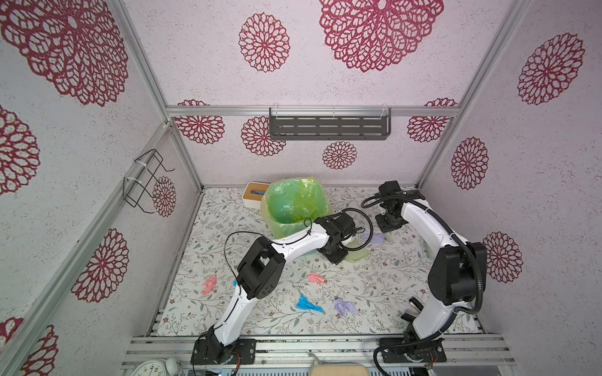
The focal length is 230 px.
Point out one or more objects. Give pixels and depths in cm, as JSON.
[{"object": "purple paper scrap", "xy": [342, 306], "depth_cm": 83.7}, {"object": "blue paper scrap", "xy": [303, 302], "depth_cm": 85.9}, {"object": "pink paper scrap", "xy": [314, 277], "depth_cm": 90.6}, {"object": "white wooden-top tissue box", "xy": [253, 193], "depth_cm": 113.3}]
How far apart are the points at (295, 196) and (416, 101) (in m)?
0.621
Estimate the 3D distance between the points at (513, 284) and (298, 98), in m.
0.986
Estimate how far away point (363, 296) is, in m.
0.879
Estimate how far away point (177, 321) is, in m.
0.821
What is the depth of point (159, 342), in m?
0.790
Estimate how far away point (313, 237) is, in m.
0.632
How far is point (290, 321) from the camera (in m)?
0.819
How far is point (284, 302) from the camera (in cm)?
86.1
